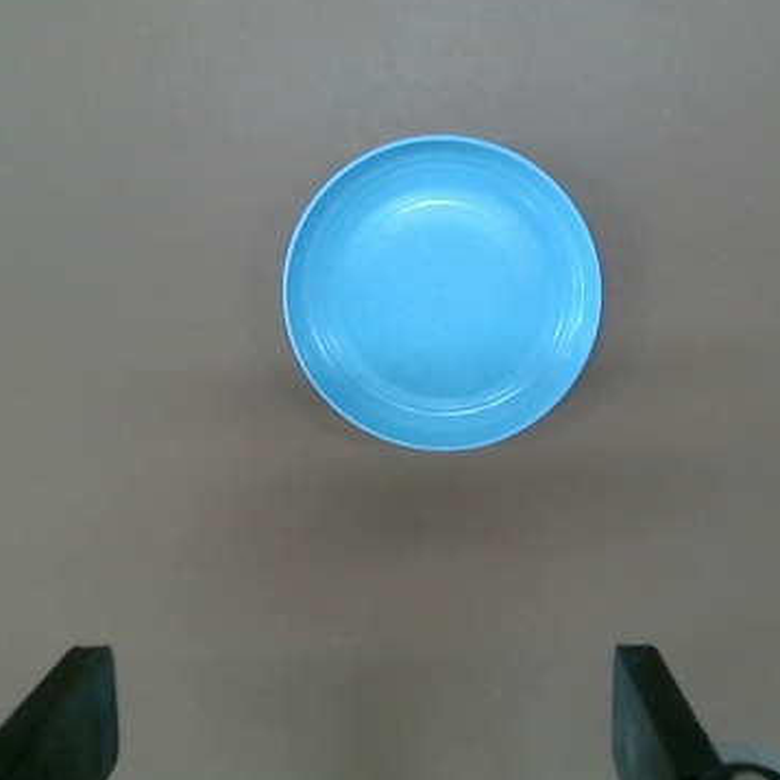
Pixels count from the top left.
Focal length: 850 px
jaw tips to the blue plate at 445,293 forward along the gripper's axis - 0.383 metres
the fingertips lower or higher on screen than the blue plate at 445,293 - lower
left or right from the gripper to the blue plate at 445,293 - right
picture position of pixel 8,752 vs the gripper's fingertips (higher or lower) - lower
